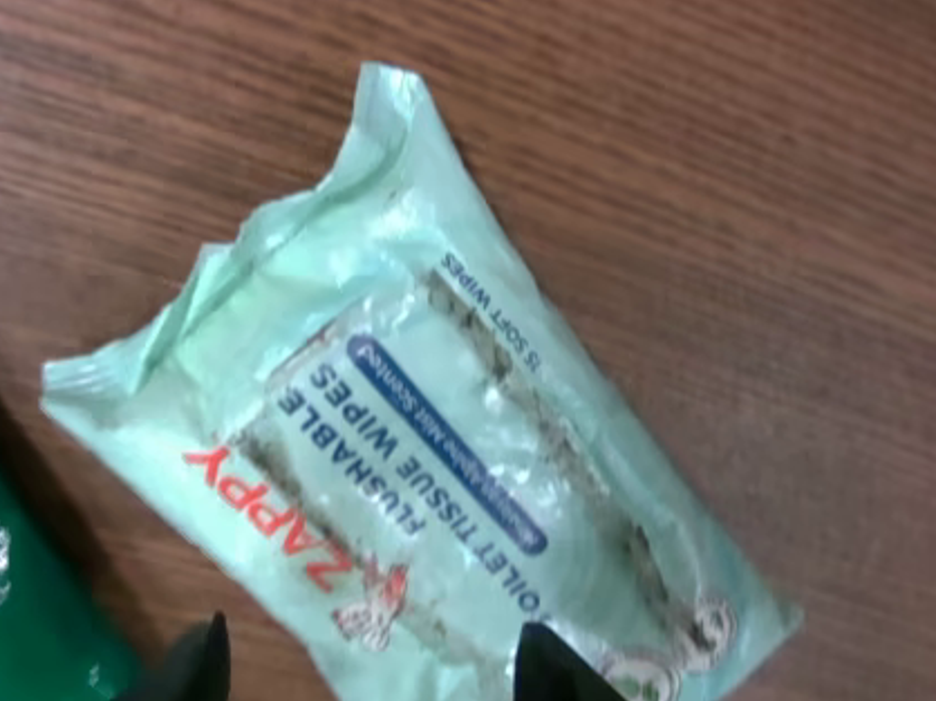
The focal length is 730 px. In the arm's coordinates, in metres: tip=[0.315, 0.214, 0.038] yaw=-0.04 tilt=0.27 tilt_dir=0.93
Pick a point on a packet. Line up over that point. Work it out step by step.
Packet: pixel (361, 415)
Spot straight below the gripper: (339, 539)
Error right in the image ≈ 0.004 m
Error up in the image ≈ 0.023 m
Image right, in the arm's axes = (cos(yaw), sin(yaw)) = (cos(-0.04), sin(-0.04)) = (0.999, -0.040)
Image up, in the arm's axes = (-sin(yaw), cos(yaw)) = (0.040, 0.999)
Move = error right × image right + error up × image up = 0.004 × (0.999, -0.040) + 0.023 × (0.040, 0.999) = (0.005, 0.023) m
New position = tip + move = (0.315, 0.214) + (0.005, 0.023) = (0.320, 0.237) m
Length of the move = √(0.005² + 0.023²) = 0.024 m
Lined up to begin with (within 0.02 m)? 0.024 ≥ 0.02, so no
